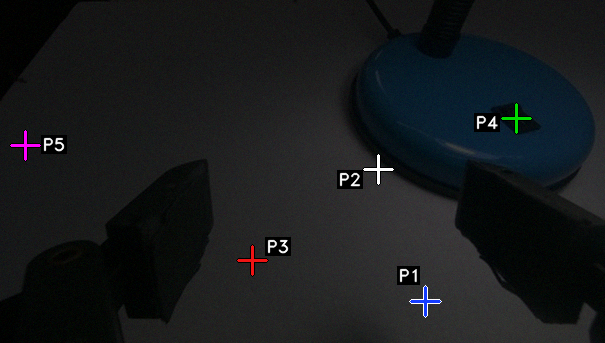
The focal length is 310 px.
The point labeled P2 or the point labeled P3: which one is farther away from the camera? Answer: point labeled P2
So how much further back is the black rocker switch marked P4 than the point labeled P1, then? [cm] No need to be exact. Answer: 4
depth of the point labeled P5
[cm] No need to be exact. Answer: 17
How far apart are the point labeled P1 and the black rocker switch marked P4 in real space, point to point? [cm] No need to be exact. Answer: 11
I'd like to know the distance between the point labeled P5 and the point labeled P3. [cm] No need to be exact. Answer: 15
